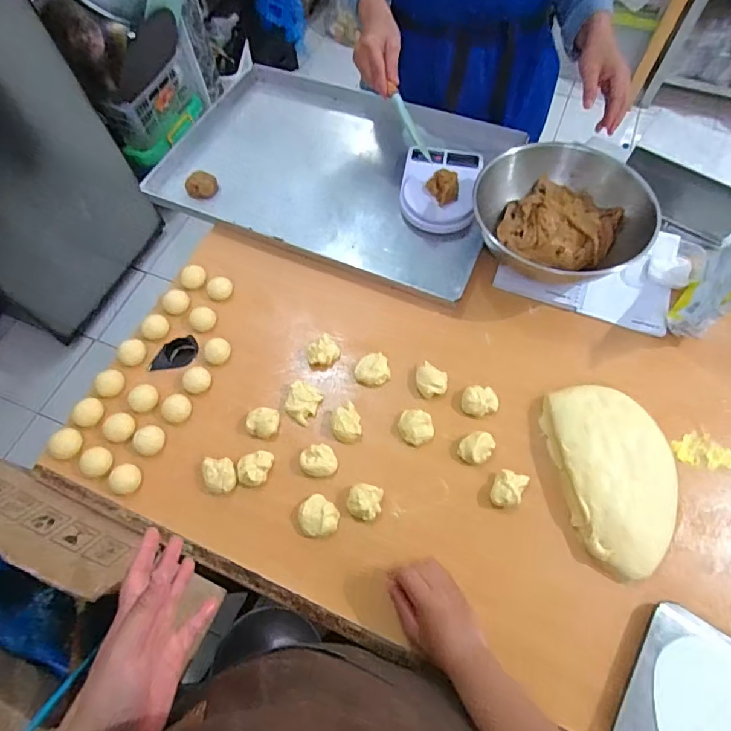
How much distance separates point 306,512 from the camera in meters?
0.582

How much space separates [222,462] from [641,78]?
202.6cm

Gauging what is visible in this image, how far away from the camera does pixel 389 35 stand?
71.1 cm

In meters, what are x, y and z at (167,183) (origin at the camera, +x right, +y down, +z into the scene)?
(-0.352, -0.322, 0.836)

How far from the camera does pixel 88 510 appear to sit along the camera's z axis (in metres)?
0.607

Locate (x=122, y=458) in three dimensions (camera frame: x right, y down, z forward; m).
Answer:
(-0.323, 0.124, 0.627)

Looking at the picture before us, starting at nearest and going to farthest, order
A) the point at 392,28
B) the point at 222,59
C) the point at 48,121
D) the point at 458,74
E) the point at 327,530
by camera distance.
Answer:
the point at 327,530 < the point at 392,28 < the point at 458,74 < the point at 48,121 < the point at 222,59

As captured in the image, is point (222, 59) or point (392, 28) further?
point (222, 59)

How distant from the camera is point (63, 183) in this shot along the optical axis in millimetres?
1412

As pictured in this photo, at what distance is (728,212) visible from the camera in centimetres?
87.1

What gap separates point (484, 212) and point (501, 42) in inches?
12.17

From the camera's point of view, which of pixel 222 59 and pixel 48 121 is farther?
pixel 222 59

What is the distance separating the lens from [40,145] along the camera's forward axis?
1357 mm

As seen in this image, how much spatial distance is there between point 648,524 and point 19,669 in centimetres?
81.8

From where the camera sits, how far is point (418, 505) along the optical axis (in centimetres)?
60.1

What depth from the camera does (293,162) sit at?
0.871 m

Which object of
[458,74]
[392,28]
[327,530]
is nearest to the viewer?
[327,530]

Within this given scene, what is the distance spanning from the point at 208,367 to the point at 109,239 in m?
1.090

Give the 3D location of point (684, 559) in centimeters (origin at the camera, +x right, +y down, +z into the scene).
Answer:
(38.0, 23.1, 56.2)

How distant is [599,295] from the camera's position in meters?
0.732

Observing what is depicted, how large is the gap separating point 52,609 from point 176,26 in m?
1.583

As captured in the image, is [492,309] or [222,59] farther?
[222,59]

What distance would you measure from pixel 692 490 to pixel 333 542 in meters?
0.457
